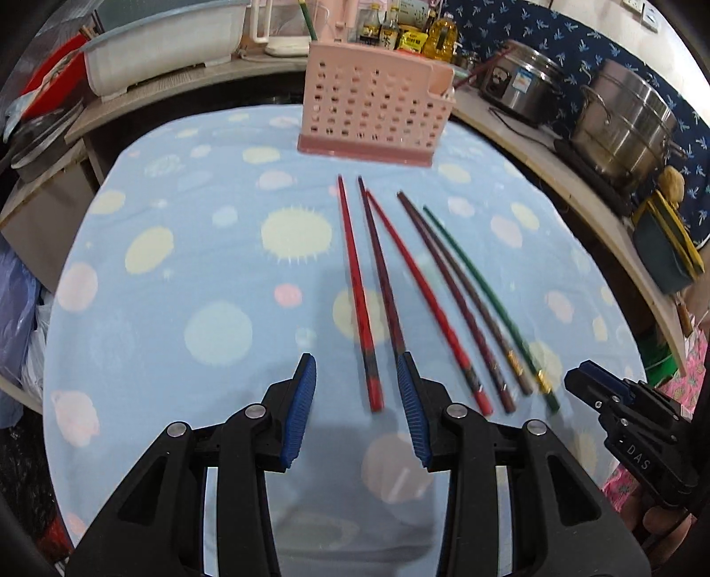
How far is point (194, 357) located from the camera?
0.505 ft

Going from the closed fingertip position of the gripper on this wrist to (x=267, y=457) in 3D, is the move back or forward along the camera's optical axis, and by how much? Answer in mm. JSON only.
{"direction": "back", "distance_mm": 68}

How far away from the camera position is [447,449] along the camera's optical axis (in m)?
0.064

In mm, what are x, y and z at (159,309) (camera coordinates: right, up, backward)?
(-147, -16, -166)

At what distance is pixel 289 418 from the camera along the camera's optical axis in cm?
7.6

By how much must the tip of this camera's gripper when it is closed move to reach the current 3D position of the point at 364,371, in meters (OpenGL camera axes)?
(0.006, -0.019, -0.043)

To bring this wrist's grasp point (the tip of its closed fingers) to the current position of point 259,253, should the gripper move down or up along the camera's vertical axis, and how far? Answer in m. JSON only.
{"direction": "up", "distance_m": 0.063}

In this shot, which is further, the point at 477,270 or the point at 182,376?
the point at 477,270

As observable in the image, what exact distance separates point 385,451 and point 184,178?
33.2 cm

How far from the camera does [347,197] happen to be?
271 mm

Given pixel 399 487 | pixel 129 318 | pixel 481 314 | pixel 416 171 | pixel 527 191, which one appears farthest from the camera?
pixel 527 191

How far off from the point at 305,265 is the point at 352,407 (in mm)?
114

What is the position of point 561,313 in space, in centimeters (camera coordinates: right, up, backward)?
(22.6, -2.7, -23.8)

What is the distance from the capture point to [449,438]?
6.8 cm

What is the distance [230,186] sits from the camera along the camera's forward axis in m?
0.255

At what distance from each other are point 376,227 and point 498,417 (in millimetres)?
195

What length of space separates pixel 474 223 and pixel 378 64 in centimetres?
21.3

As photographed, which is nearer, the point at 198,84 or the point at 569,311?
the point at 569,311

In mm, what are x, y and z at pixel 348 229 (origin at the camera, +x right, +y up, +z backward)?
(-7, 53, -242)

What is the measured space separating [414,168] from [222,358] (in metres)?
0.316

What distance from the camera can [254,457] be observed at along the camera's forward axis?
5.8cm

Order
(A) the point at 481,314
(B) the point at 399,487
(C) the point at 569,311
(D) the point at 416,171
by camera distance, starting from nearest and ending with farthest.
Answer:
(B) the point at 399,487
(A) the point at 481,314
(C) the point at 569,311
(D) the point at 416,171

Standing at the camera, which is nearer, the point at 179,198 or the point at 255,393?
the point at 255,393

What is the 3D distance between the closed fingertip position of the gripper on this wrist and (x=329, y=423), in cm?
5.2

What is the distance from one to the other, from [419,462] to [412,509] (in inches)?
1.28

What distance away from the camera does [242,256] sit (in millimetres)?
207

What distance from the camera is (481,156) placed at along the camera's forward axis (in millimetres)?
424
